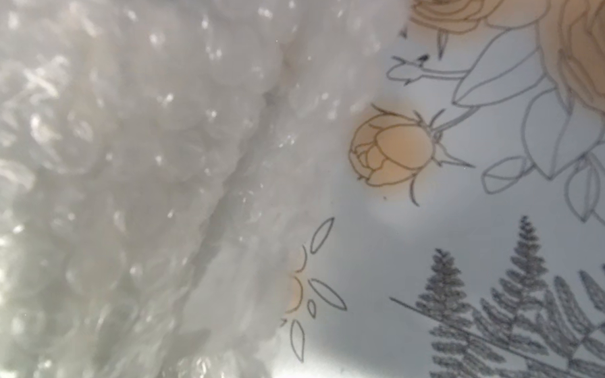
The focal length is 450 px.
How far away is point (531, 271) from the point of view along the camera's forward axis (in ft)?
0.357

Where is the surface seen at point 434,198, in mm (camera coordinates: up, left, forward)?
(-2, -30, 109)

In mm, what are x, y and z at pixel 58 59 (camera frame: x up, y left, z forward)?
(15, 31, 54)

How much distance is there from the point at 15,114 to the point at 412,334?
0.097 metres

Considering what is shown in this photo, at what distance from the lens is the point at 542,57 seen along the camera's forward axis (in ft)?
0.331

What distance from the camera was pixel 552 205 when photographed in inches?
4.17

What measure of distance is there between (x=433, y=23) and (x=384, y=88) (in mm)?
17

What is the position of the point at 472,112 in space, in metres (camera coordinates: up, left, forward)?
(0.016, -0.037, 0.105)

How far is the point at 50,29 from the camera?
0.053 m

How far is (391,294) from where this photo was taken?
115 millimetres

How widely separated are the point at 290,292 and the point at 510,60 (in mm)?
72

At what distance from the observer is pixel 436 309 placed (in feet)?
0.373

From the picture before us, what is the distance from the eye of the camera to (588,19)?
98mm

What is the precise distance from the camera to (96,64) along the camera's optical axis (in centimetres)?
5.7

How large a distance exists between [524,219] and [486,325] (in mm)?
25

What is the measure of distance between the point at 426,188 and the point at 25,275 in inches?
3.30

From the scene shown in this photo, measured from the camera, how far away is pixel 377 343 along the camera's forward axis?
0.118 metres

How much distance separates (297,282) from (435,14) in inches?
2.68
